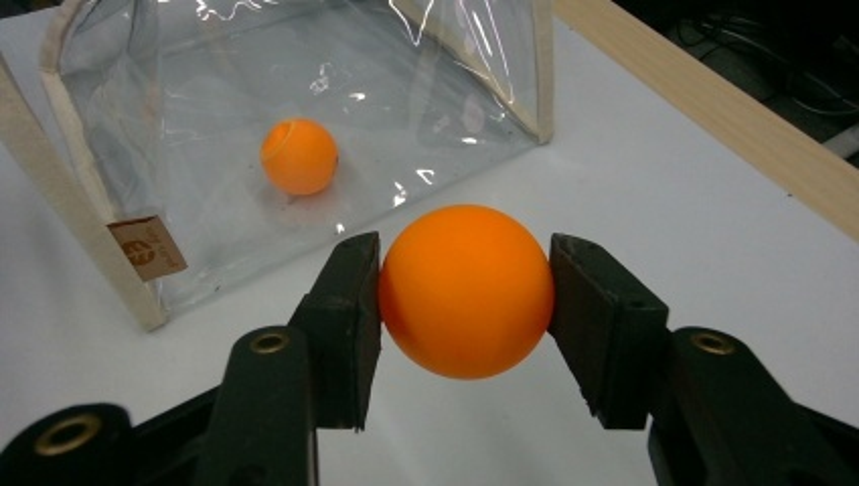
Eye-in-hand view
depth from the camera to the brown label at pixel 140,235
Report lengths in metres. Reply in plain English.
Relative to the camera, the brown label at pixel 140,235 sits at a depth of 0.172 metres.

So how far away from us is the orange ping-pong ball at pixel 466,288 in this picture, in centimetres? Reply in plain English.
Looking through the camera, the orange ping-pong ball at pixel 466,288 is about 7.3 centimetres away.

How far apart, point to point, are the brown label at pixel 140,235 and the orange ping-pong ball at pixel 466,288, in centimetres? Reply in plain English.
The real-world distance between the brown label at pixel 140,235 and the orange ping-pong ball at pixel 466,288 is approximately 15.6 centimetres.

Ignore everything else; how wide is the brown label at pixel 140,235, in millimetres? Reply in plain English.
For the brown label at pixel 140,235, the width is 19 millimetres.

